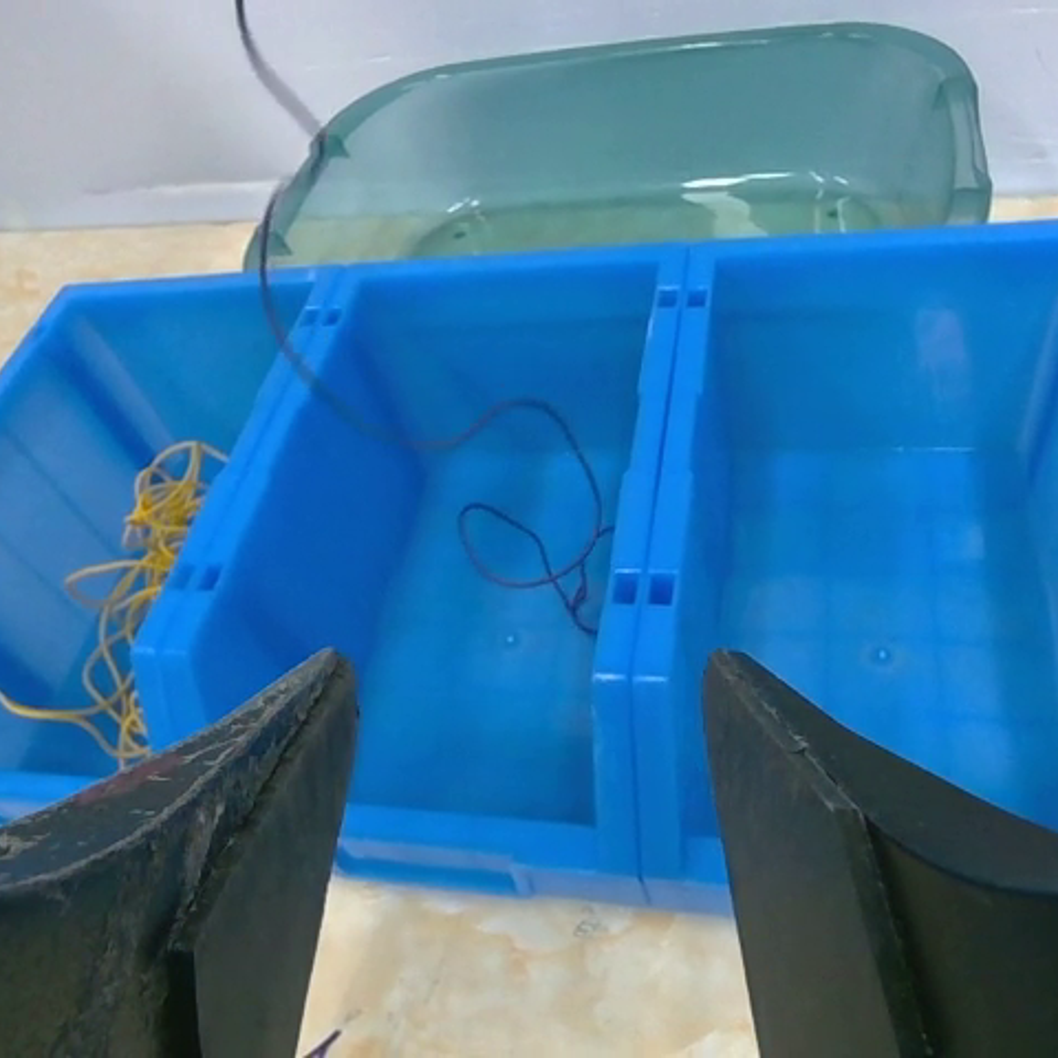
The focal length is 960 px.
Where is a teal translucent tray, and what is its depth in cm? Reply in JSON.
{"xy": [660, 133], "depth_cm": 58.2}
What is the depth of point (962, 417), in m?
0.414
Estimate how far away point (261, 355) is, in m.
0.458
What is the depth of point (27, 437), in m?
0.427
